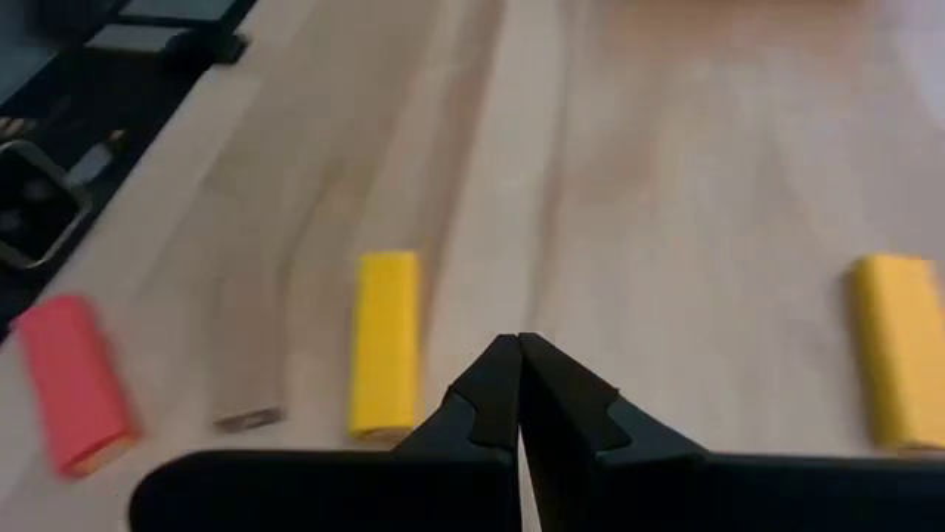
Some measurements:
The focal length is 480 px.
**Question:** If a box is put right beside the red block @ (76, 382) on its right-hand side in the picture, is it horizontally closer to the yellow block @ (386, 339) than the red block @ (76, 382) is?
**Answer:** Yes.

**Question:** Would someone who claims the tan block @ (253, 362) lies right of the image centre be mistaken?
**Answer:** Yes.

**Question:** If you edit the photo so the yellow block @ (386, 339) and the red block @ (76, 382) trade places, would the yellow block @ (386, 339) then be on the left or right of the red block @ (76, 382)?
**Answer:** Left.

